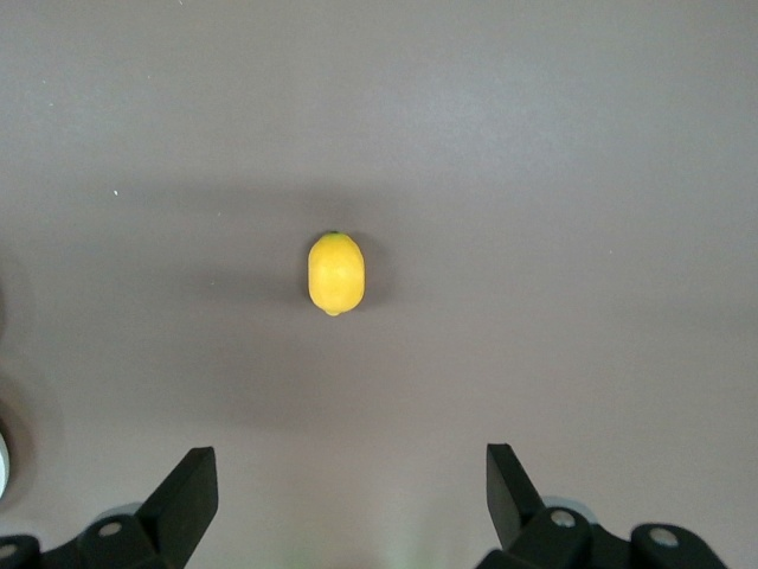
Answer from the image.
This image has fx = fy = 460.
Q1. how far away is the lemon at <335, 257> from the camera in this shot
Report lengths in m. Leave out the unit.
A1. 0.474

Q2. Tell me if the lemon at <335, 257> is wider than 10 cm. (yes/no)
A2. No.

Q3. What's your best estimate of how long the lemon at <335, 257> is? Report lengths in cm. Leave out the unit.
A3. 8.8

